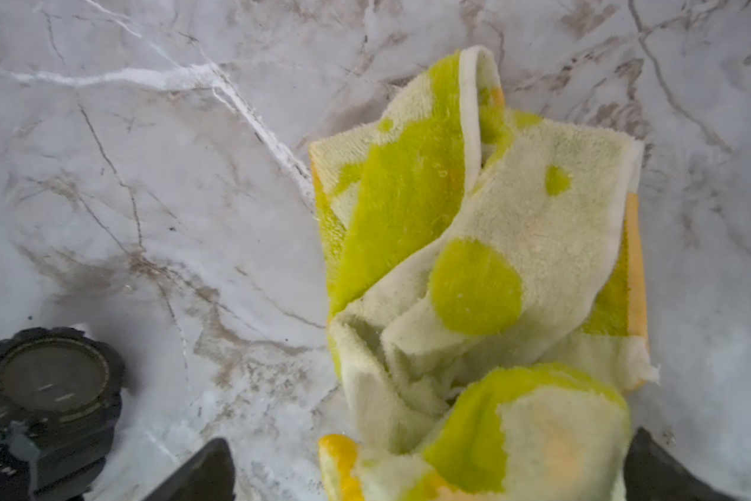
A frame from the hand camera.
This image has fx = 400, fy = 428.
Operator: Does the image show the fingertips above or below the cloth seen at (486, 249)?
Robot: below
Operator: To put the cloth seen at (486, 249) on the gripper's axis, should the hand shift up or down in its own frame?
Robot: up
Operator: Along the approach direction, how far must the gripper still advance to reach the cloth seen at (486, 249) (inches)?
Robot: 2.3 inches
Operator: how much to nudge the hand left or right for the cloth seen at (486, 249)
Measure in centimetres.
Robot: 1.8 centimetres to the right
